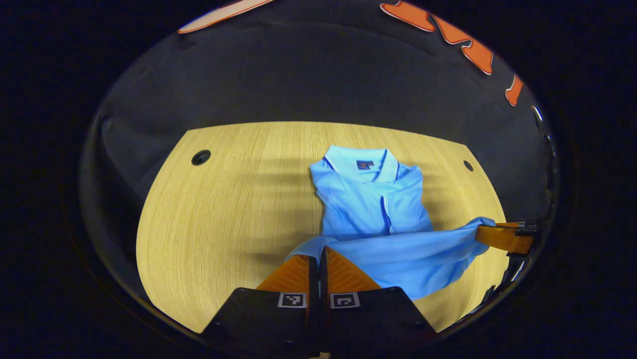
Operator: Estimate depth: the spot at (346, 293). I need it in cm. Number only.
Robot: 7
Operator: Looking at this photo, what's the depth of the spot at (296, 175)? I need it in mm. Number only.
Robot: 324
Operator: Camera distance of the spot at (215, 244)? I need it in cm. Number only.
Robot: 22
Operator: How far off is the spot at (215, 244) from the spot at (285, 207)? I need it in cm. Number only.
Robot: 15
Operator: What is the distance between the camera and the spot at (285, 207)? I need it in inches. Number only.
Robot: 11
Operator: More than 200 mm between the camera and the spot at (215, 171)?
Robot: yep
